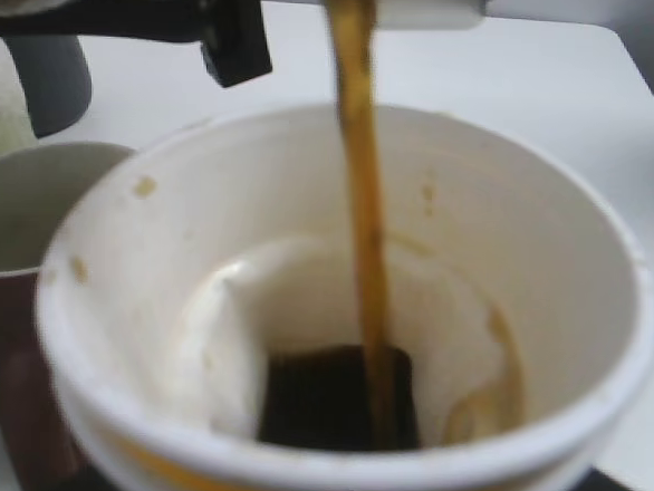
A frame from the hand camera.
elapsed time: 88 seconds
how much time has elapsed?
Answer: 88 seconds
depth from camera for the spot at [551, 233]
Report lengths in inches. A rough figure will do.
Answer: 3 in.
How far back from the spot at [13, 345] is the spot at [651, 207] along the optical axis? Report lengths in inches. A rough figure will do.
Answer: 6 in.
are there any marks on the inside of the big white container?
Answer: yes, there are brownish drips and splotches on its inner walls.
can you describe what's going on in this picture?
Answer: a brown stream of liquid is running down into a big white round container that fills most of the view. another container with a dark reddish outside sits to the left, and there's a pale surface behind them. a black part pokes in from the top left.
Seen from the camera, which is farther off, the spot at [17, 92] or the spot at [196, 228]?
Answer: The spot at [17, 92].
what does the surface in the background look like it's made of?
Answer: it's hard to be certain, but it looks like smooth white plastic or a painted board.
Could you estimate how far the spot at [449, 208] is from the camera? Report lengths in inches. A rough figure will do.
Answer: 4 in.
